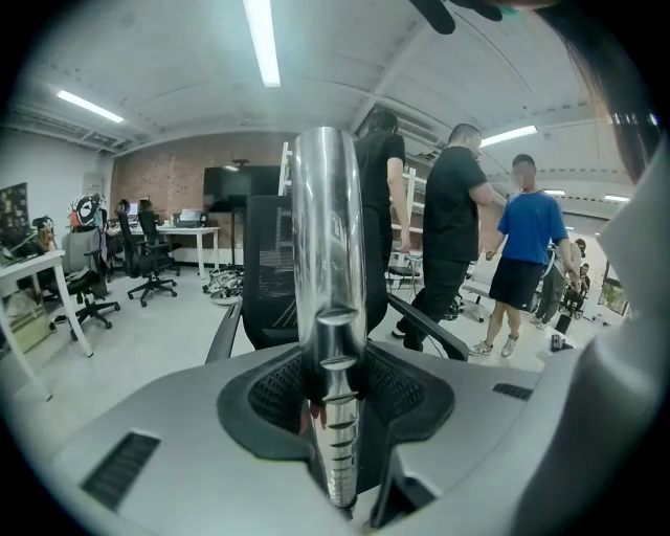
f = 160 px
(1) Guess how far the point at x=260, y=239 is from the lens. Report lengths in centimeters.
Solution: 46 cm.
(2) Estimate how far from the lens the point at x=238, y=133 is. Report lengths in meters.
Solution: 2.25 m.
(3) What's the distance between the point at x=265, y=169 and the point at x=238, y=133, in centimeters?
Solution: 132 cm.
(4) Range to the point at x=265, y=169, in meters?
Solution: 2.12 m.
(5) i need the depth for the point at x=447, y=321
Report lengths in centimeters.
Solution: 169 cm.
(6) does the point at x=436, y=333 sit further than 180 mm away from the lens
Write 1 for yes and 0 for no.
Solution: 1
